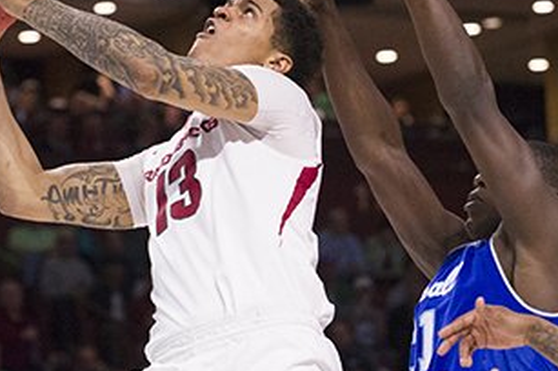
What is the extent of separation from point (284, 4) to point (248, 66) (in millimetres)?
440

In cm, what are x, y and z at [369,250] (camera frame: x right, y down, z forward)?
(65, 46, 2334)

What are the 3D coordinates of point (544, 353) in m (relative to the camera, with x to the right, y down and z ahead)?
(0.56, 0.35, 6.90)

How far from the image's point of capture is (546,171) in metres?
8.16

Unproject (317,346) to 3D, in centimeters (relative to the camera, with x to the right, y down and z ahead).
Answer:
(8, 35, 715)

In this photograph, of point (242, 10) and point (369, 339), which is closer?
point (242, 10)

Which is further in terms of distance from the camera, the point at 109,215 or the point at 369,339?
the point at 369,339

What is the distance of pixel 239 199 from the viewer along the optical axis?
23.9 feet

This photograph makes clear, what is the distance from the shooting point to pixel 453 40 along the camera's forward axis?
24.7 feet

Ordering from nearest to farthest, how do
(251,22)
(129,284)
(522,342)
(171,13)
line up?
(522,342)
(251,22)
(129,284)
(171,13)

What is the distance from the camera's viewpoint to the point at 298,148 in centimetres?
747

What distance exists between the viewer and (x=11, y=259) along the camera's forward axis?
20.9m

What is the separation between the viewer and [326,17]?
8796 mm

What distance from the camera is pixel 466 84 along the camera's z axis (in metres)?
7.52

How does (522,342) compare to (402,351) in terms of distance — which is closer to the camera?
(522,342)

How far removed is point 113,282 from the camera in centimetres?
2092

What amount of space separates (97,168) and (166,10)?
19.4 metres

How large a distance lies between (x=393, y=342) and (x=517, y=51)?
9.55m

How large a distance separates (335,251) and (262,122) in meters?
15.2

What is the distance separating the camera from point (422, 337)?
7834 millimetres

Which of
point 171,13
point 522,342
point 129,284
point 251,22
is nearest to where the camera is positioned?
point 522,342

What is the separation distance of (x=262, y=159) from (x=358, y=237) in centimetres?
1667

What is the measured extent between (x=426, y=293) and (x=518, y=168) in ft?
1.94
